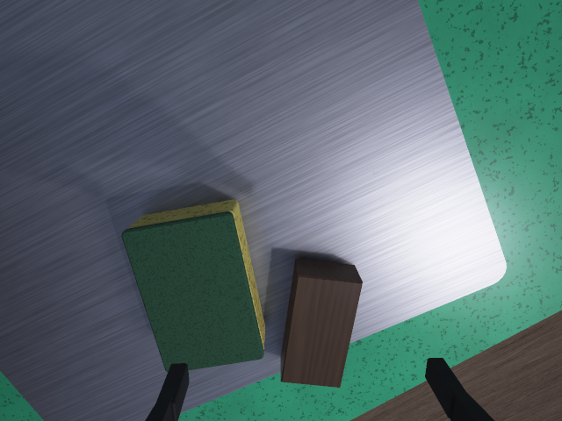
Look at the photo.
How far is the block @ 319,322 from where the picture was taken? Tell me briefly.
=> Its depth is about 9.1 inches.
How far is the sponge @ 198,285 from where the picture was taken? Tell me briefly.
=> Its depth is about 8.5 inches.
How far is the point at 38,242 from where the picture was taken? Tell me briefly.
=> Its depth is about 9.6 inches.
